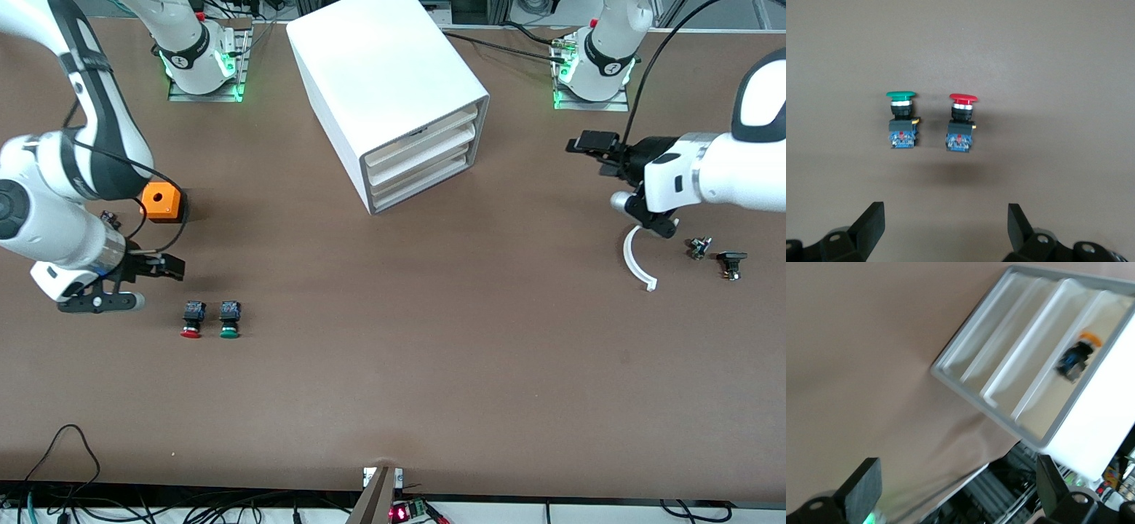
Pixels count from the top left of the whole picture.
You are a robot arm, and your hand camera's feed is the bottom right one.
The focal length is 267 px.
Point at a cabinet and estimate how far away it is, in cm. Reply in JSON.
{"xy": [1113, 414], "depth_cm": 46.0}
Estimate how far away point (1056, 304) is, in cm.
46.0
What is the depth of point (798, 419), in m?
0.419
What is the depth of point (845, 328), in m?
0.411
